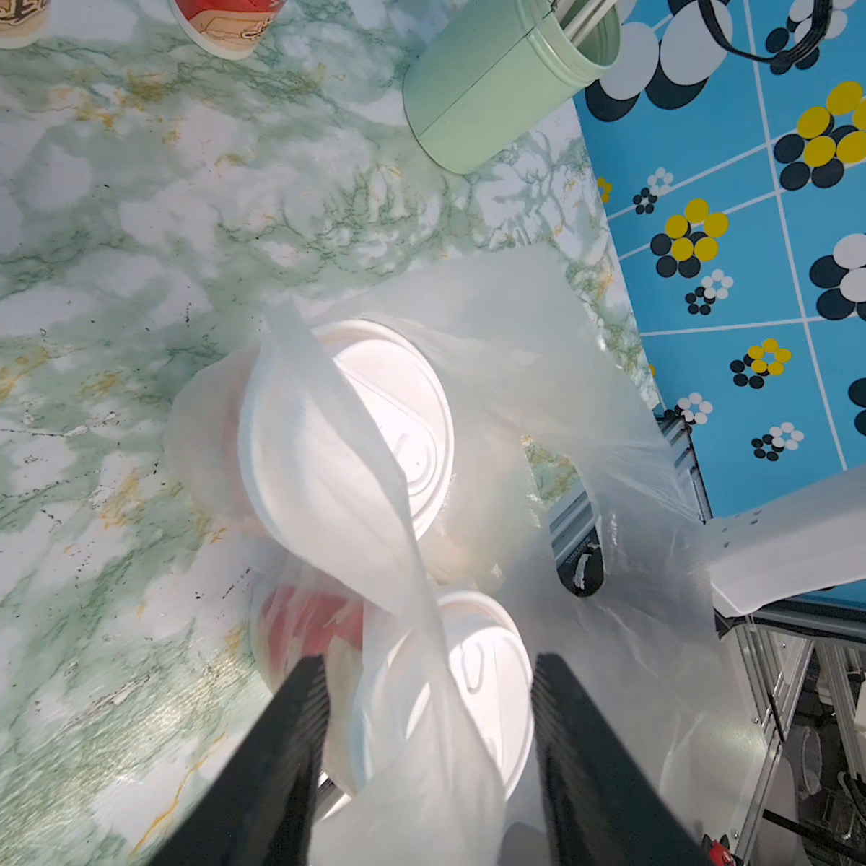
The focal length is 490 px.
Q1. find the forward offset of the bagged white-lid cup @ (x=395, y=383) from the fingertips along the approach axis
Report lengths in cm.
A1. 11.8 centimeters

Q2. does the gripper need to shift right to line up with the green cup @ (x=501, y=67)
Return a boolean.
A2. true

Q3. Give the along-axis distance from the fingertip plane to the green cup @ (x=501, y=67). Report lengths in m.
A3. 0.378 meters

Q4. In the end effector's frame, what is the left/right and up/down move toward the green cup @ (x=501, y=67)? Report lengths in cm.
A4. 6.2 centimeters to the right, 13.8 centimeters up

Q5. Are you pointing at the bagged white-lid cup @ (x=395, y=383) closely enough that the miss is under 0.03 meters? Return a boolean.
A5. true

